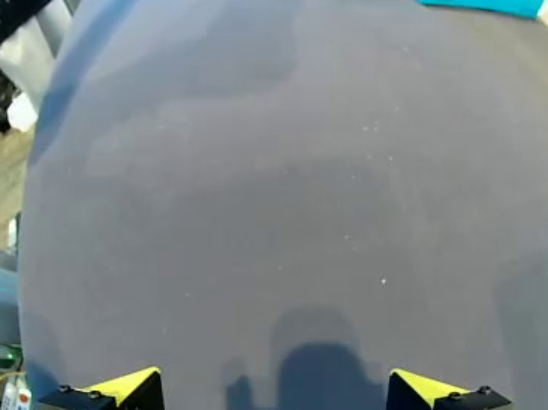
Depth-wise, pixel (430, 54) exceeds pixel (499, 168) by 73 mm.
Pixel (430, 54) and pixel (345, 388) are 397 mm apart.
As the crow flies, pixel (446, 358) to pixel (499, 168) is 202 mm.
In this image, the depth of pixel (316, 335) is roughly 232 mm.
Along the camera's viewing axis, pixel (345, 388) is 212 mm out.
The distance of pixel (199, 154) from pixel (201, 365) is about 202 mm.
